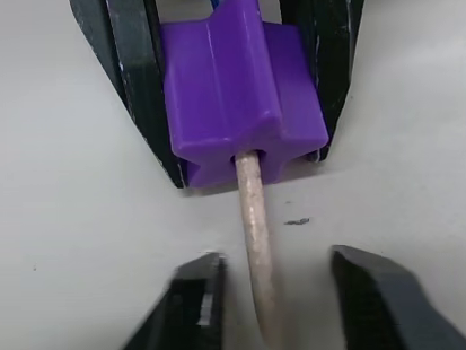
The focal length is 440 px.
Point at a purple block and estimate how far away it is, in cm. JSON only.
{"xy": [240, 94], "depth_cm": 8.6}
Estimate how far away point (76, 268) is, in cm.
10.2
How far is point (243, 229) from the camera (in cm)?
10.4
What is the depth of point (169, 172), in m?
0.098
